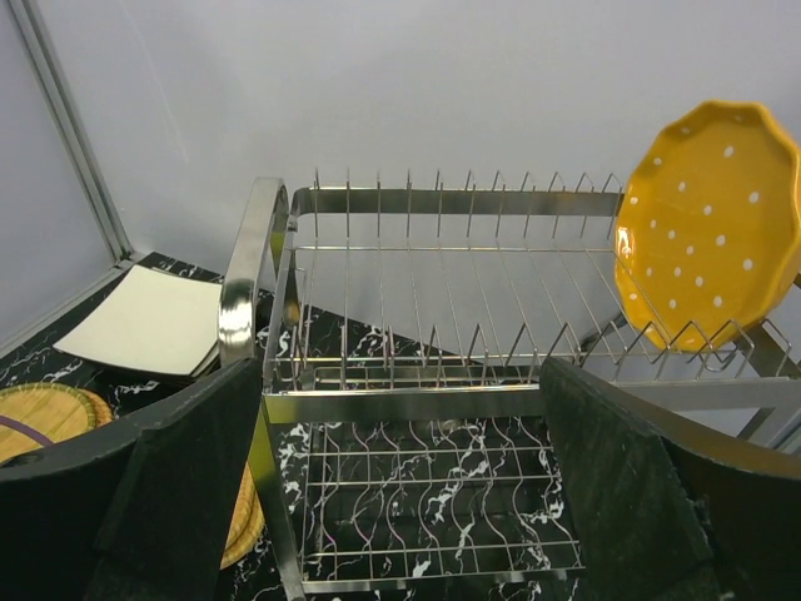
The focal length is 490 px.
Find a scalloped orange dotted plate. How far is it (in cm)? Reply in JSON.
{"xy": [707, 238], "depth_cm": 37.9}
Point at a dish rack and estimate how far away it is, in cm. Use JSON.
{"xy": [429, 478], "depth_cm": 65.2}
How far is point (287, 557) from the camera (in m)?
0.450
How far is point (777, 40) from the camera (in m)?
0.427
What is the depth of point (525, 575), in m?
0.564
